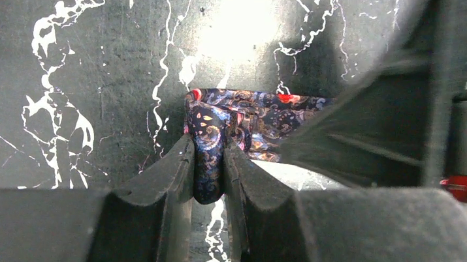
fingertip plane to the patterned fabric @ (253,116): 31 millimeters
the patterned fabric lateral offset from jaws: 29 millimeters to the right
